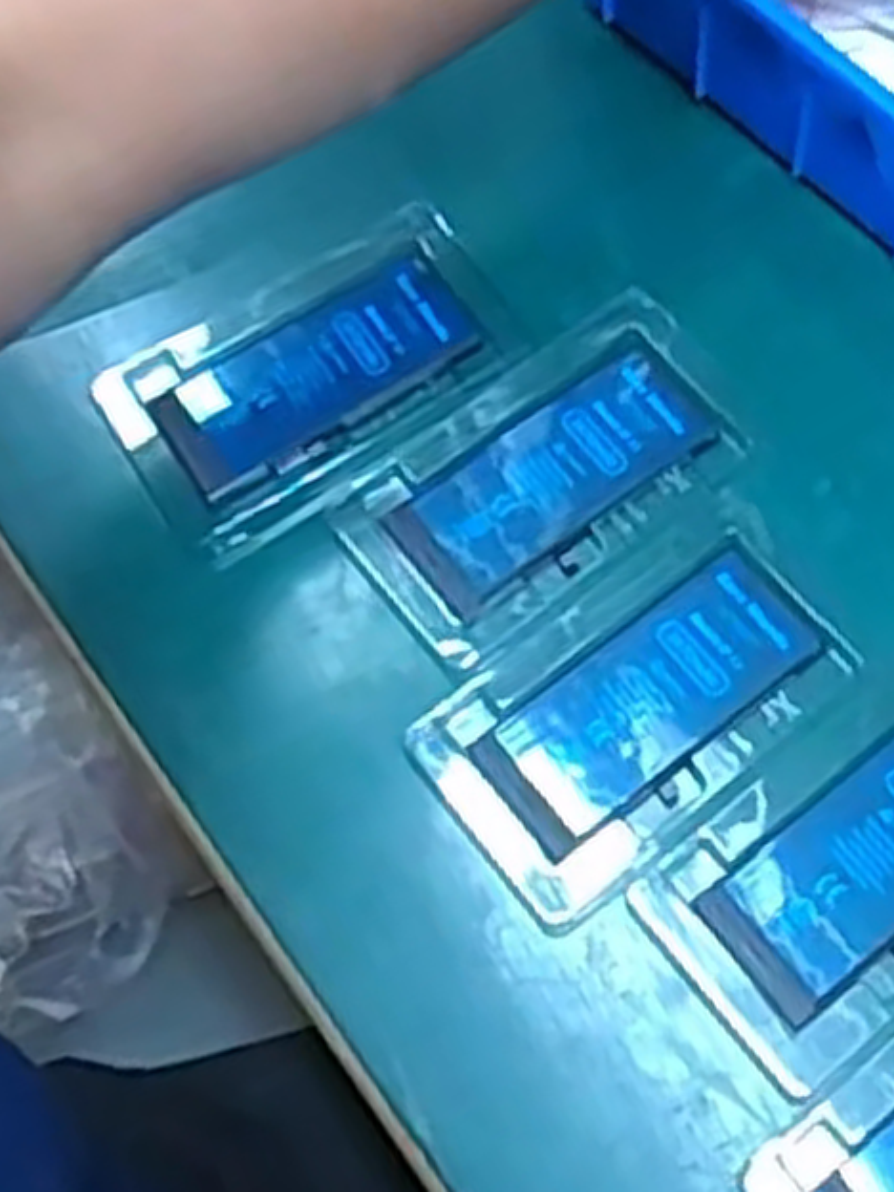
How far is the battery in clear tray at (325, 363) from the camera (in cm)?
48.9
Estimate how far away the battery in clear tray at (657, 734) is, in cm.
43.8
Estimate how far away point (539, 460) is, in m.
0.470
